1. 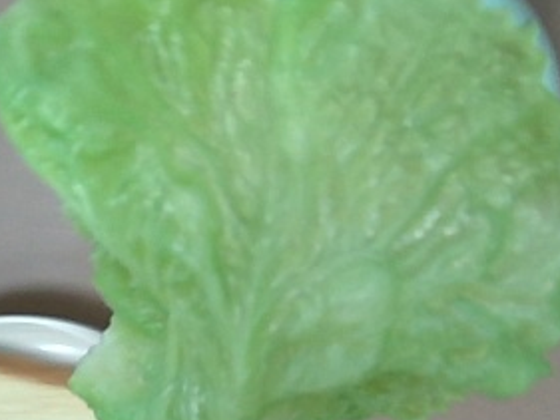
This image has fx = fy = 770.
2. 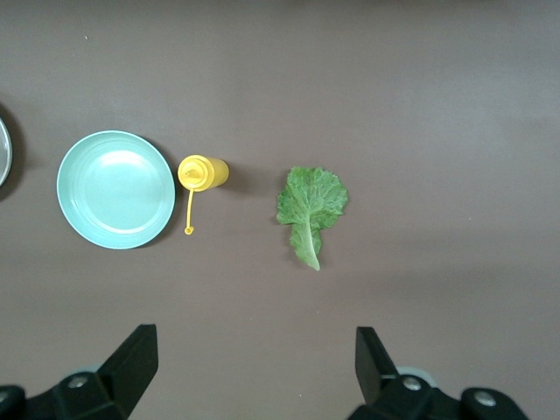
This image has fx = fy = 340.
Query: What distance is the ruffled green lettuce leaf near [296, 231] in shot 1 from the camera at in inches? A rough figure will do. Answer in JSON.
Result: {"estimate_in": 5}
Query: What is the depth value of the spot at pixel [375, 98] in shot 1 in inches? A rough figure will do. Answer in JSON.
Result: {"estimate_in": 5}
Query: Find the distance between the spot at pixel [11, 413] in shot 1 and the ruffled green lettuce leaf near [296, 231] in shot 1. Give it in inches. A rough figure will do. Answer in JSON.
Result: {"estimate_in": 15}
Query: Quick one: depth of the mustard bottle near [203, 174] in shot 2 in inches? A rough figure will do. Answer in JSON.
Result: {"estimate_in": 17}
